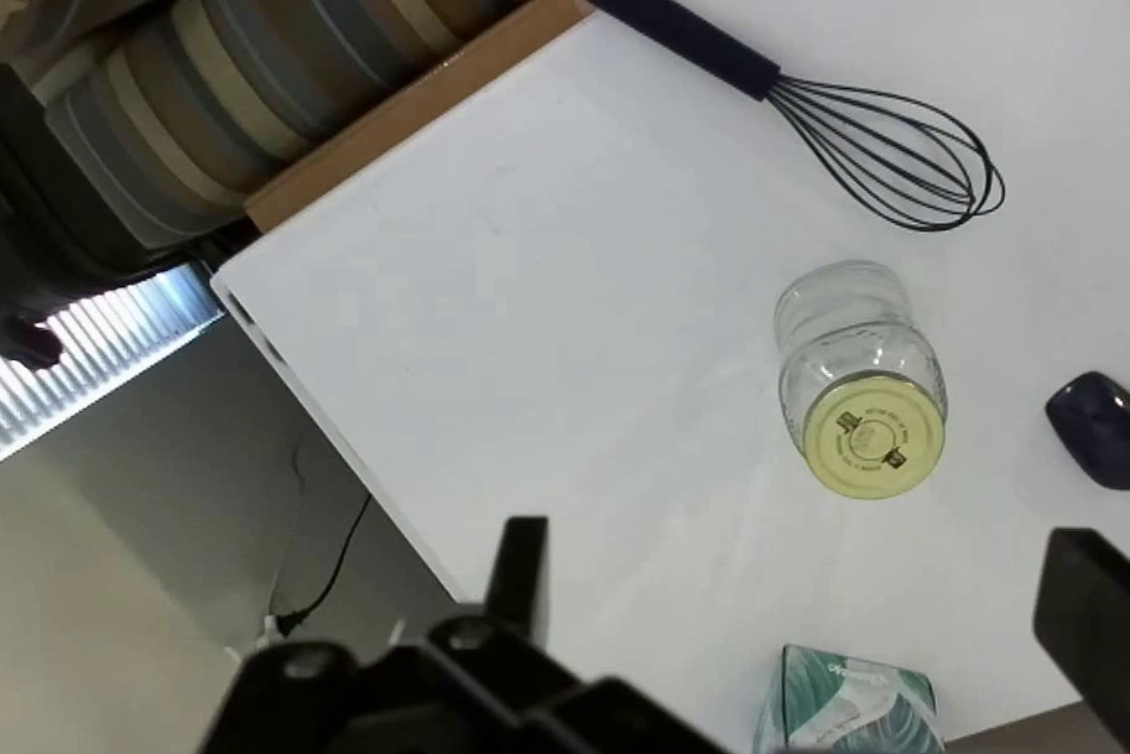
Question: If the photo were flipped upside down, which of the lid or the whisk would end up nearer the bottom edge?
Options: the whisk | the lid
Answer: the whisk

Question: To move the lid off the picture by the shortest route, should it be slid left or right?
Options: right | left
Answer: right

